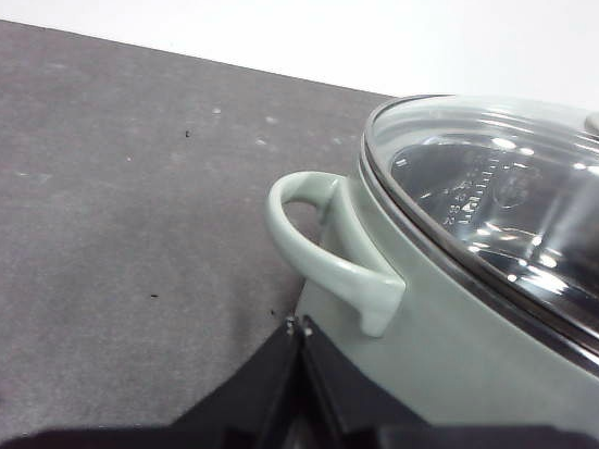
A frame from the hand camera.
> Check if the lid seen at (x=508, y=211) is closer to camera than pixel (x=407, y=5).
Yes
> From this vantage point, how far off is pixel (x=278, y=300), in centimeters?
The depth is 31.9 cm.
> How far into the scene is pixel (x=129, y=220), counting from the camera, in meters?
Approximately 0.355 m.
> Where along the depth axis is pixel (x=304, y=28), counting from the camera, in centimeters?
Depth: 73.2 cm.
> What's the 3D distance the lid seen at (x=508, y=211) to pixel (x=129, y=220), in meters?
I get 0.257 m.
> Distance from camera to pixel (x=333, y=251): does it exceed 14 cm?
Yes
